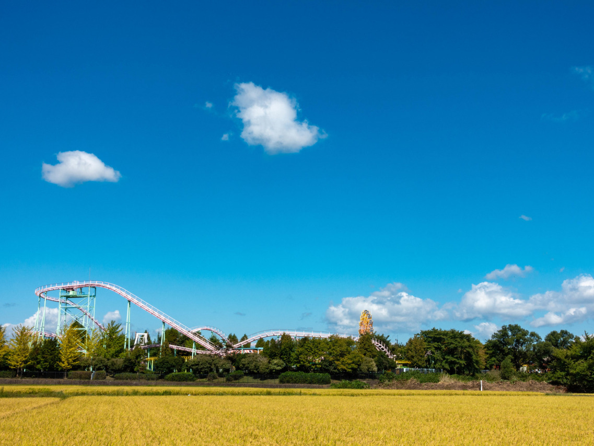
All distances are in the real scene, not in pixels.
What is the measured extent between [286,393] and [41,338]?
45.3m

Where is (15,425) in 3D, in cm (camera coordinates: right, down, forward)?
(-1208, 871, 1993)

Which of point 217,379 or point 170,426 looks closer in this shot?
point 170,426

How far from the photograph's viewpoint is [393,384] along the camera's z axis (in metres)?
58.6

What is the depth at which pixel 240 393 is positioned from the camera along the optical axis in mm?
43183

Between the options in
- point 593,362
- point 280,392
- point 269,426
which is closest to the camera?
point 269,426

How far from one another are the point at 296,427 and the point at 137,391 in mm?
25316

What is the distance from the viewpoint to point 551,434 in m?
19.5

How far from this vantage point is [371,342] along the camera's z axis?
78.9m

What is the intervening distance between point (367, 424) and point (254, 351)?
55011mm

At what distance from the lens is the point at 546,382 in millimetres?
61326

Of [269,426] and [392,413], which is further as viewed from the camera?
[392,413]

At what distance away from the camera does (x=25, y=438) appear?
16829 mm

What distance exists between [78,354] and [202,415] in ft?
168

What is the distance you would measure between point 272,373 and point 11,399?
35.8 m

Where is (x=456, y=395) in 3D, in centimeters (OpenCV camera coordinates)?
(1672, 1806, 4763)

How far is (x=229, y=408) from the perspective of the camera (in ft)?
93.7

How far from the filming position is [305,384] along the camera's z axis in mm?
57162

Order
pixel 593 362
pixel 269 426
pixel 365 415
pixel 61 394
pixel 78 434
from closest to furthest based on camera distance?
pixel 78 434
pixel 269 426
pixel 365 415
pixel 61 394
pixel 593 362

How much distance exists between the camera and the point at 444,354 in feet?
252

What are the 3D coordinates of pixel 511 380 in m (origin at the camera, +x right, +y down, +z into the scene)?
(30.27, 22.28, 64.08)

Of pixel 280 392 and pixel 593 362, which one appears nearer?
pixel 280 392

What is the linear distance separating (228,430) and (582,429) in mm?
16509
